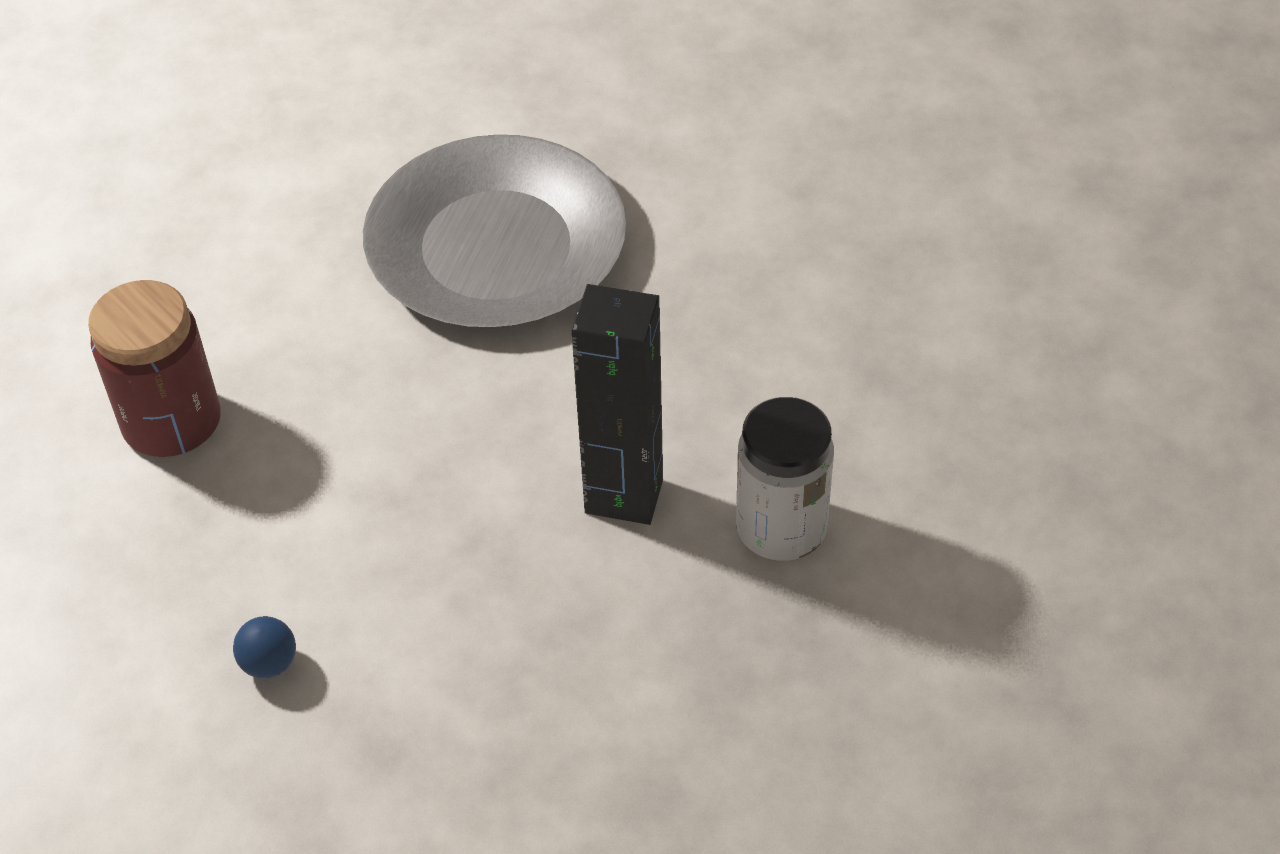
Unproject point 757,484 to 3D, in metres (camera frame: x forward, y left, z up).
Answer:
(1.296, -0.073, -0.036)

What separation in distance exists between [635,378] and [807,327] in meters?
0.258

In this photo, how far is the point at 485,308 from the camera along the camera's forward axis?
1486mm

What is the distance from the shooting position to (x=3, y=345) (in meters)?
1.487

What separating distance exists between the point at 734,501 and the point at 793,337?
0.493 ft

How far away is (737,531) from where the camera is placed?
136.6 cm

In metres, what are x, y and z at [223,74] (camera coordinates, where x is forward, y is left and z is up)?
(1.657, 0.333, 0.282)

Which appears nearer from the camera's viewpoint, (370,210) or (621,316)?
(621,316)

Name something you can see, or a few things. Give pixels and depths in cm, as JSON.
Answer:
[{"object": "ball", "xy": [264, 647], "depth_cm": 128.4}, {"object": "jar", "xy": [784, 478], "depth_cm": 128.8}]

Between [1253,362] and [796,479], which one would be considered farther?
[1253,362]

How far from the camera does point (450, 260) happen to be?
4.998 ft

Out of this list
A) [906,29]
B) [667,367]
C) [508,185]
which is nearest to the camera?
[667,367]

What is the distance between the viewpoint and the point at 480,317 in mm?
1471

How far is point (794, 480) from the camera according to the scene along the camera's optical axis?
1288mm

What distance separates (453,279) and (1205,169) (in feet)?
1.883

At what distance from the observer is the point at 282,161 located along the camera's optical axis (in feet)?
5.235

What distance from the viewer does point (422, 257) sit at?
152.5 cm

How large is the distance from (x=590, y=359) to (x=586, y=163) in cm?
34.2
